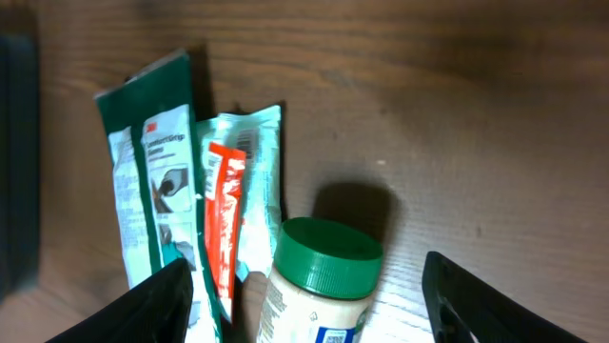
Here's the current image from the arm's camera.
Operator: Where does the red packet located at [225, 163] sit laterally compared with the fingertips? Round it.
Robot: Just about 2 in left.
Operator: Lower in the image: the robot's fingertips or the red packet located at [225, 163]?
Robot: In the image, the robot's fingertips appear lower than the red packet located at [225, 163].
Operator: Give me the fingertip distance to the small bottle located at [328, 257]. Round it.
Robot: I estimate 3 in.
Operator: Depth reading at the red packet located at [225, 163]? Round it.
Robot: The camera is 8 in from the red packet located at [225, 163].
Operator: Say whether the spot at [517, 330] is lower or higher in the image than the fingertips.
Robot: In the image, the spot at [517, 330] appears lower than the fingertips.
